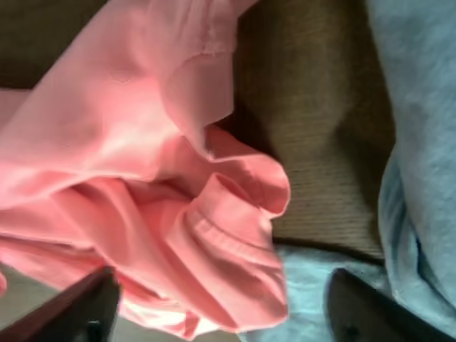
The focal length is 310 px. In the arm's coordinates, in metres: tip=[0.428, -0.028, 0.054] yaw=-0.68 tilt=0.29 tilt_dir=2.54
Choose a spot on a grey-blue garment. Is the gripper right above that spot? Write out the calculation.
Grey-blue garment: pixel (452, 142)
Where the gripper would land: (242, 228)
Gap right in the picture ≈ 0.055 m
Gap up in the picture ≈ 0.045 m
Picture right, in the arm's axes = (cos(yaw), sin(yaw)) = (cos(-0.68), sin(-0.68)) = (0.778, -0.629)
Picture up, in the arm's axes = (-sin(yaw), cos(yaw)) = (0.629, 0.778)
Move = gap right · picture right + gap up · picture up = 0.055 · (0.778, -0.629) + 0.045 · (0.629, 0.778) = (0.071, 0.000) m
Goal = tip + move = (0.428, -0.028) + (0.071, 0.000) = (0.499, -0.028) m
Distance to move = √(0.071² + 0.000²) = 0.071 m
Lined up (within 0.02 m)? 0.071 ≥ 0.02, so no
